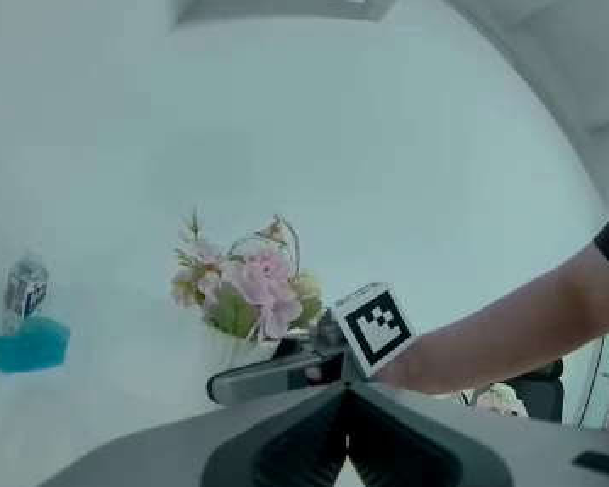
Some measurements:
The depth gap between the surface at column 190, row 146 and the farther surface at column 321, row 119 is 9.3 centimeters.
Looking through the camera, the surface at column 263, row 419 is about 7.3 centimeters away.
Measured in 3D, the distance from the surface at column 236, row 112 to the surface at column 301, row 204 is 27.2 centimeters.
A string stretched from the surface at column 321, row 119 to the surface at column 458, row 221 would measure 54.4 centimeters.
Looking at the surface at column 236, row 112 and the surface at column 541, row 211, the camera sits closer to the surface at column 236, row 112.
The estimated depth of the surface at column 301, row 204 from the camera is 61.3 centimeters.
